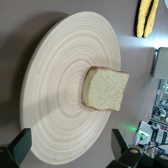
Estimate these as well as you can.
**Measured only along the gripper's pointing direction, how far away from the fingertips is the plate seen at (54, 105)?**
about 3.2 inches

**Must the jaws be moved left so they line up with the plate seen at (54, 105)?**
yep

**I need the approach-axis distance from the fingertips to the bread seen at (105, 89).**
about 6.9 inches

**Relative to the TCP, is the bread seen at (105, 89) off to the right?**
yep

